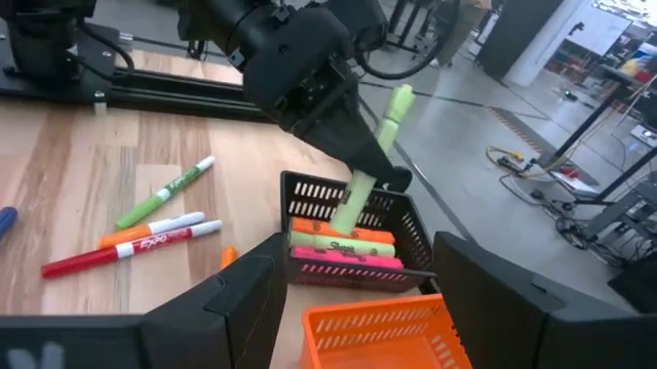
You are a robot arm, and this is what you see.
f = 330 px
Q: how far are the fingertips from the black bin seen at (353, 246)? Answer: About 0.240 meters
